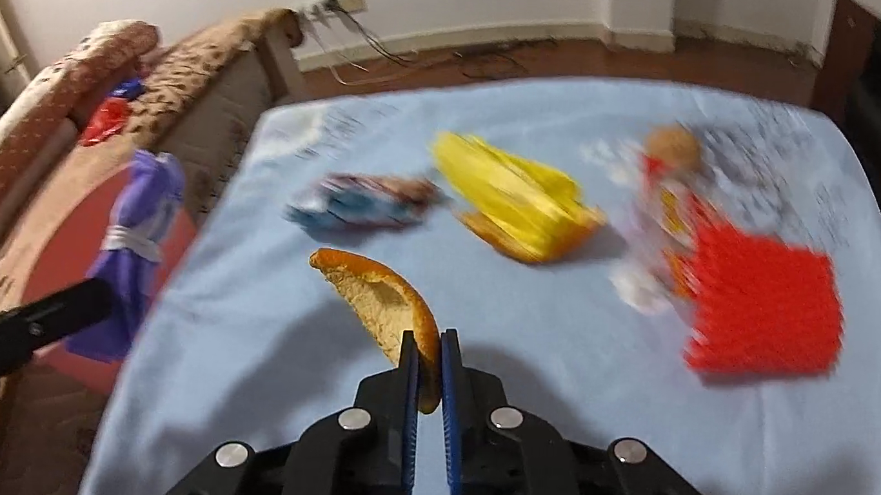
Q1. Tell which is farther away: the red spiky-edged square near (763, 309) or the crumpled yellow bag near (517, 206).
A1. The crumpled yellow bag.

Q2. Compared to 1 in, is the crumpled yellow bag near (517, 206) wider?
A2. Yes.

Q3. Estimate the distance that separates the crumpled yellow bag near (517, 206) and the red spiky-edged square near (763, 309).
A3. 12.7 cm.

